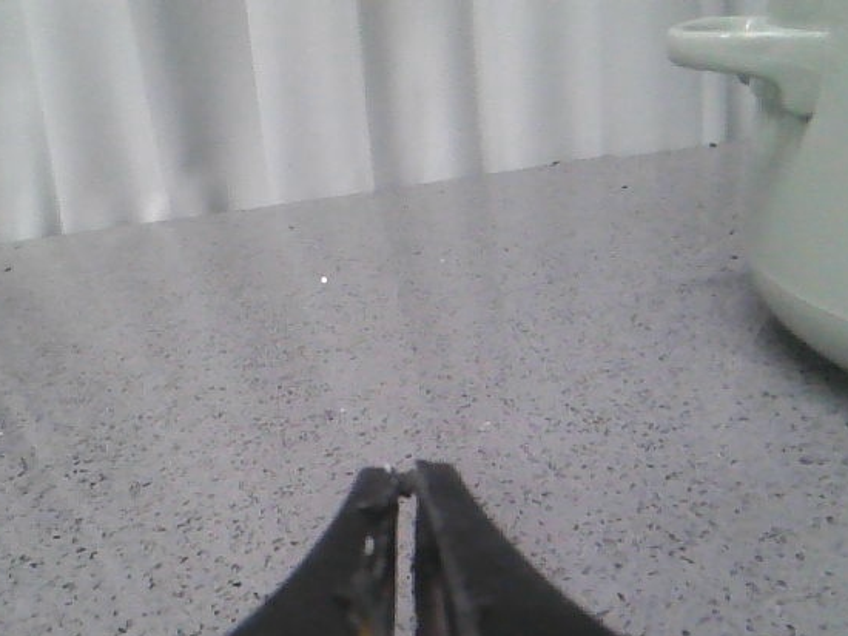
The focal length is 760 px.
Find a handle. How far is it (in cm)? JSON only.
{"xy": [747, 43], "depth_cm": 24.0}
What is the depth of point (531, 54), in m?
0.61
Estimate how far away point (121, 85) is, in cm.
62.1
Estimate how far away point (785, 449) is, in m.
0.25
